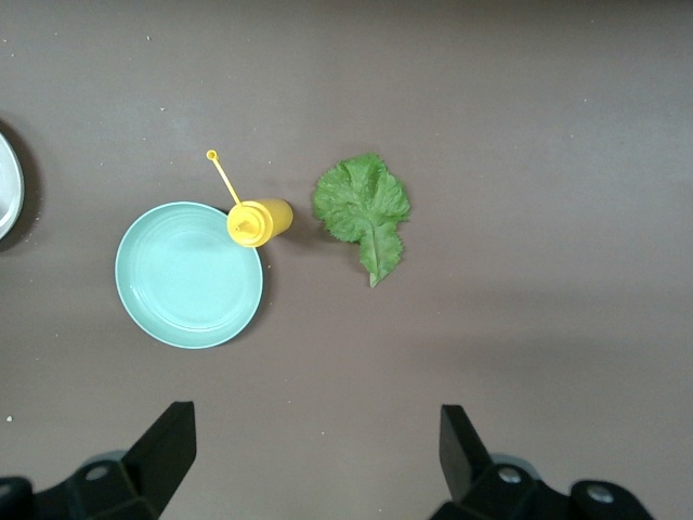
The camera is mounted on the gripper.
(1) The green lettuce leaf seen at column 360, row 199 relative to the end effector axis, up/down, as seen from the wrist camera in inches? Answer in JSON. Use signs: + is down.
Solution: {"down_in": -3.7}
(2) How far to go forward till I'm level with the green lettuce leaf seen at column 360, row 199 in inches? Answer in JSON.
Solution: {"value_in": 15.5}
